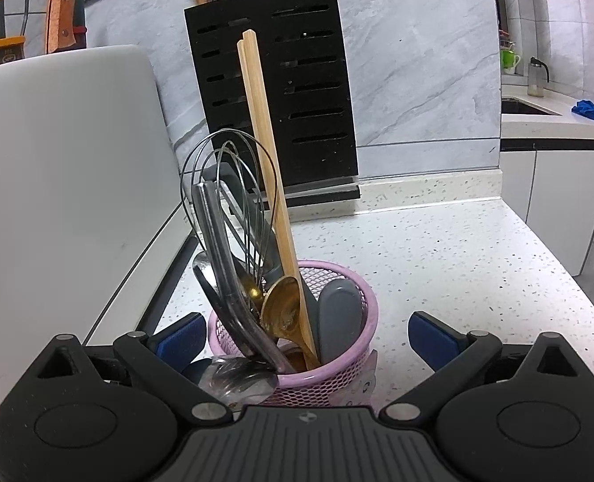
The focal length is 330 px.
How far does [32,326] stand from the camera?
0.150 metres

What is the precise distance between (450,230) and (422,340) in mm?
270

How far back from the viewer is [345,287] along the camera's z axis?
0.508 feet

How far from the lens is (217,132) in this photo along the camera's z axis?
33.0 centimetres

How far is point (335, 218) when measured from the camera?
0.419 meters

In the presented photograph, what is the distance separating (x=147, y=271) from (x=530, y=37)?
5.793 ft

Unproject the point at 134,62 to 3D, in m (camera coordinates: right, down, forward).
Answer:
(-0.175, -0.189, 0.282)

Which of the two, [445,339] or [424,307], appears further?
[424,307]

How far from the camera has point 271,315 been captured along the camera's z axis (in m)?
0.126

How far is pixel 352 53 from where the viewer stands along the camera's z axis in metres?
0.327

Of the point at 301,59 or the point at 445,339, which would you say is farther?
the point at 301,59

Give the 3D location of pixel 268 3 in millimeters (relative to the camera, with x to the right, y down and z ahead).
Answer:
(-30, -232, 261)

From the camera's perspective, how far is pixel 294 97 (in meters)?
0.313

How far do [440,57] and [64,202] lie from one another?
40.5 centimetres

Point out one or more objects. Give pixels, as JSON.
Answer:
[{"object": "pink mesh utensil cup", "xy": [332, 366]}]

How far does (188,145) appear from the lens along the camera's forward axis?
0.392 metres

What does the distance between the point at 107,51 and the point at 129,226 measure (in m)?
0.172
